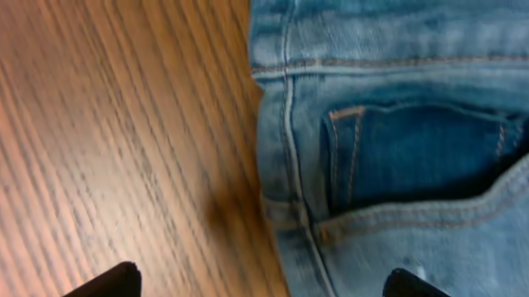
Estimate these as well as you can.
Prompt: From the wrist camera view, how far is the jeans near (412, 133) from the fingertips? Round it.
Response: about 3 inches

